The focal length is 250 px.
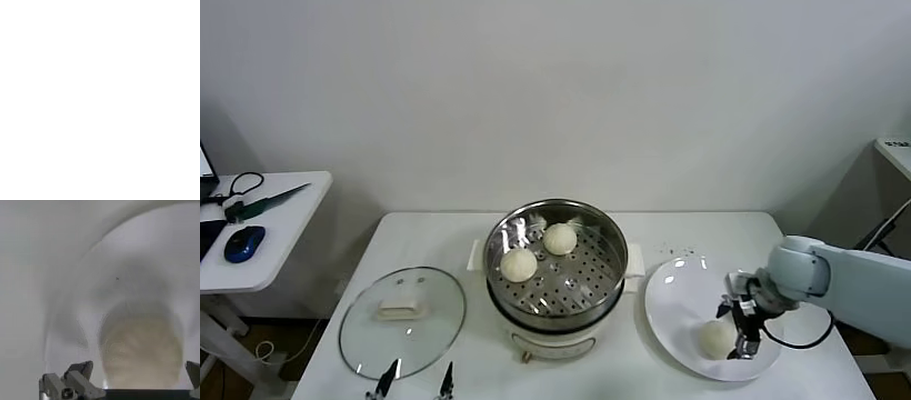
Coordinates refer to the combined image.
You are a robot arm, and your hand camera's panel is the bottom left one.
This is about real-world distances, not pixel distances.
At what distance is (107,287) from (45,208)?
0.11 metres

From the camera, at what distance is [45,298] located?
0.27 m

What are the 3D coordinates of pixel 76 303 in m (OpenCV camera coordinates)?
(-0.023, 0.004, 0.245)

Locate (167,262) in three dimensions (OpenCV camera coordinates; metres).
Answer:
(0.072, -0.040, 0.254)

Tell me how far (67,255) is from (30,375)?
13.0cm

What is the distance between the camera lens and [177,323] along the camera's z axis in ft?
0.84

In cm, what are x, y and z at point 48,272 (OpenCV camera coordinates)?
(-5.3, -2.8, 26.7)

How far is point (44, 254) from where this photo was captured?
0.27m

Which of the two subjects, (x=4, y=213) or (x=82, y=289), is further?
(x=4, y=213)

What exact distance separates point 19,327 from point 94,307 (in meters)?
0.08

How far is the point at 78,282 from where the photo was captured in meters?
0.24

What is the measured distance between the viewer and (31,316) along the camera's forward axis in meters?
0.26

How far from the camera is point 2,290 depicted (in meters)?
0.27

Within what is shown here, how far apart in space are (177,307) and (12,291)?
174 mm

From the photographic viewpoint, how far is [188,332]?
10.01 inches

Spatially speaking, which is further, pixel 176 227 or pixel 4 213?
pixel 4 213

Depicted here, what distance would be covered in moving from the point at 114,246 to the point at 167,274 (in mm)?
64

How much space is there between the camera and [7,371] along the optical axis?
260mm

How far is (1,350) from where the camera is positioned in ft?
0.86

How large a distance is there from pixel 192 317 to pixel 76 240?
150 mm
